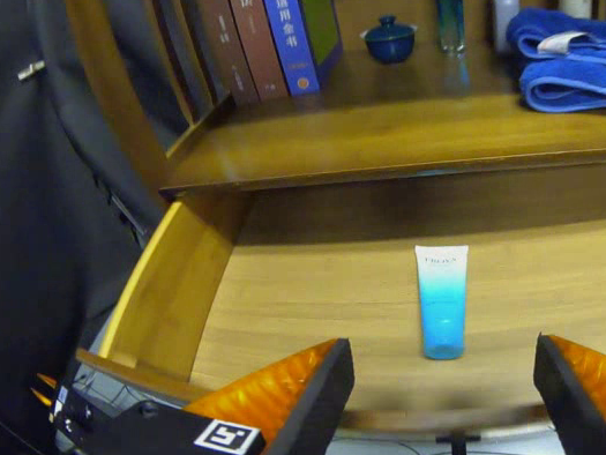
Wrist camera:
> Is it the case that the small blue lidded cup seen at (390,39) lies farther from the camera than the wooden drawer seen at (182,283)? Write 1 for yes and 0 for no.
1
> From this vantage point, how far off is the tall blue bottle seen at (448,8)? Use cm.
42.3 cm
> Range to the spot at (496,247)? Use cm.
34.8 cm
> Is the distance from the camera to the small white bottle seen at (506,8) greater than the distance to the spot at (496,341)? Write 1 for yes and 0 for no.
1
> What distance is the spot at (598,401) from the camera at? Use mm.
73 mm
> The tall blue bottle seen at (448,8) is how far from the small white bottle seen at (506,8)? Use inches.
3.3 in
